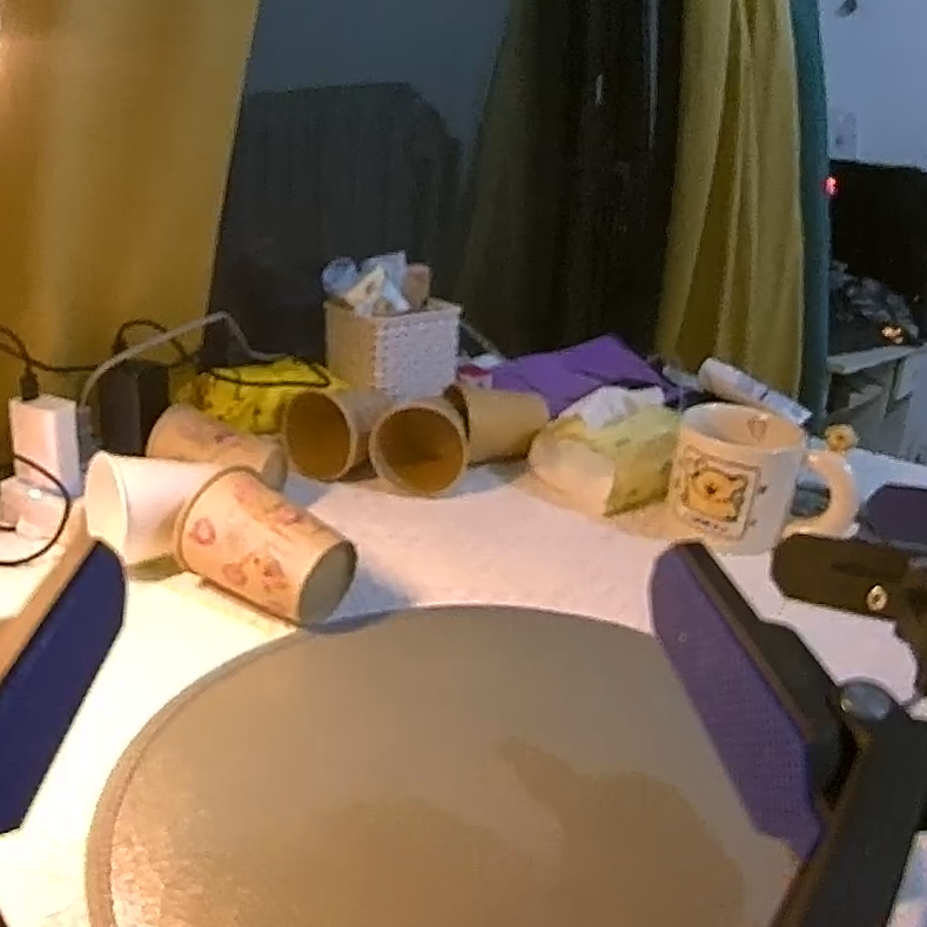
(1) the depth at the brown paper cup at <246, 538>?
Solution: 37.0 centimetres.
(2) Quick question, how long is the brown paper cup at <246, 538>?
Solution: 9.8 centimetres.
